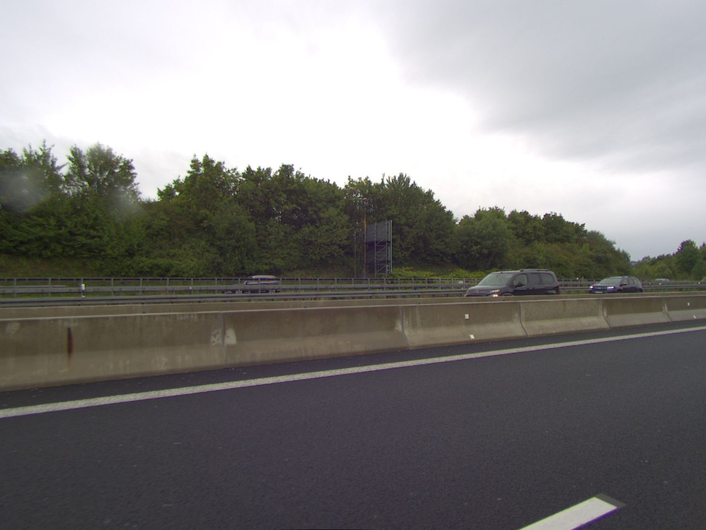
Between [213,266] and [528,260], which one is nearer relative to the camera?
[213,266]

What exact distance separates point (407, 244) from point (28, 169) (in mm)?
42862

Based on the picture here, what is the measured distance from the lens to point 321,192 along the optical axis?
5020cm

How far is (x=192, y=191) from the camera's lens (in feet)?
167

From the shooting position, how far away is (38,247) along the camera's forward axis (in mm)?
35649

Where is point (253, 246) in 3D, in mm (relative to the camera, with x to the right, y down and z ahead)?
(-10626, -1854, 45678)

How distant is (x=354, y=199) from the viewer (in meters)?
57.0

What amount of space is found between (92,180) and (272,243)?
18.4 m

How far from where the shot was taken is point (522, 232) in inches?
3154

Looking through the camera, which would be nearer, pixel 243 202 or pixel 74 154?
pixel 74 154

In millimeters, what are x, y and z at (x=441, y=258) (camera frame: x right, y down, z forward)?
(12801, -965, 64417)

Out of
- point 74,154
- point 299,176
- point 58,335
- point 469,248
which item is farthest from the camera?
point 469,248

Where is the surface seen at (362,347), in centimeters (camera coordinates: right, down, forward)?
(16, 142, 775)

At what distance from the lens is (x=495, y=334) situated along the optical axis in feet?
31.6

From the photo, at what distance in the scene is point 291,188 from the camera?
1971 inches

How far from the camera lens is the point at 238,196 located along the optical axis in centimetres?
4784

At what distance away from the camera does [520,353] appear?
789cm

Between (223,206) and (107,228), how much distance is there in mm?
11082

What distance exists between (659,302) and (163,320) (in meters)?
14.9

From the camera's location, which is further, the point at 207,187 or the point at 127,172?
the point at 207,187

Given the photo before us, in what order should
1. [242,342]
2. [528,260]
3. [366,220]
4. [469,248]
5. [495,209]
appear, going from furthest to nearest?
[495,209], [528,260], [469,248], [366,220], [242,342]

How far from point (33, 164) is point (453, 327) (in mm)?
41413

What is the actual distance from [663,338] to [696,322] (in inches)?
175
